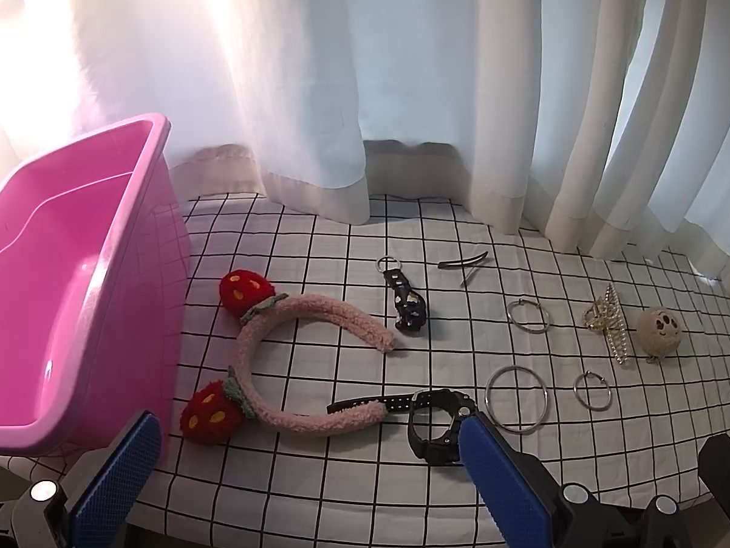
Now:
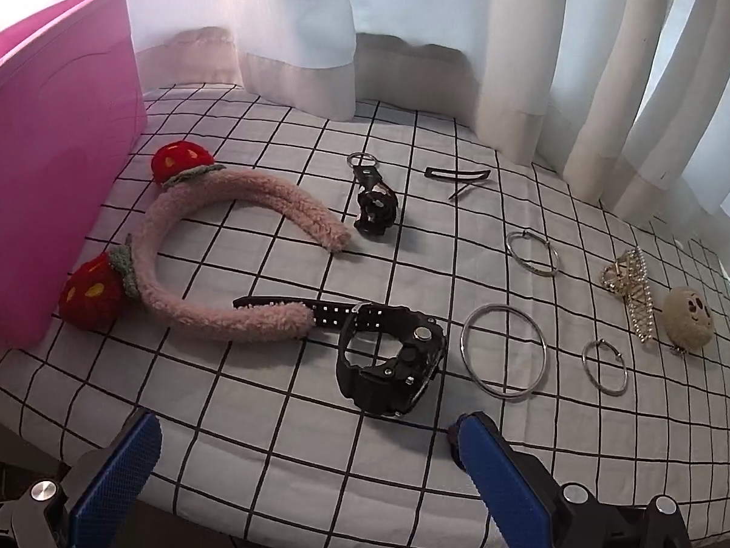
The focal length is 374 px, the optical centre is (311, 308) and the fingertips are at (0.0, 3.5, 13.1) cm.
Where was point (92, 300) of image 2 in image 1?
[217, 425]
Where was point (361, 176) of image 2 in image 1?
[391, 281]
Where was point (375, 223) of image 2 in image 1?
[413, 326]
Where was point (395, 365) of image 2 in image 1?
[450, 435]
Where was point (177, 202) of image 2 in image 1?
[257, 331]
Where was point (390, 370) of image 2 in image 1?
[448, 439]
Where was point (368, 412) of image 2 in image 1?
[434, 464]
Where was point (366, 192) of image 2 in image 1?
[402, 302]
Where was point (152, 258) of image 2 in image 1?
[251, 381]
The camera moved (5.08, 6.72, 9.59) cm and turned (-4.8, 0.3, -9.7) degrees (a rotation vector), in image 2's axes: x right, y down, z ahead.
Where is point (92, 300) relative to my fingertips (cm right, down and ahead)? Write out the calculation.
Match in image 1: (217, 425)
Lens distortion: too large to triangulate
Estimated depth ~ 22.3 cm
Right of the camera ~ -14.9 cm
Down from the camera ~ -0.6 cm
From the fingertips = (right, down, depth) - fingertips = (-14.9, -0.6, 22.3) - (0.0, 3.5, 13.1) = (-14.9, -4.1, 9.2) cm
Between the fingers? no
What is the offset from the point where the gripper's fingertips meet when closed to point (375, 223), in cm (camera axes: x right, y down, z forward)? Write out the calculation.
Match in image 1: (413, 326)
Lens distortion: small
Corrected for the turn = (413, 326) rotated by (4.8, -0.3, 9.7) degrees = (409, 311)
Shift in y = 311 - 223 = 88 px
Pixels from centre = 311 - 308 = 3 px
Depth = (focal length * move down - pixels from centre * move ahead) / shift = (374 * 6.72 - 3 * 9.59) / 88 = (2513.28 - 28.77) / 88 = 2484.51 / 88 = 28.2 cm
Right of the camera ~ 5.0 cm
Down from the camera ~ -6.6 cm
From the fingertips = (right, down, depth) - fingertips = (5.0, -6.6, 28.2) - (0.0, 3.5, 13.1) = (5.0, -10.1, 15.1) cm
Between the fingers? no
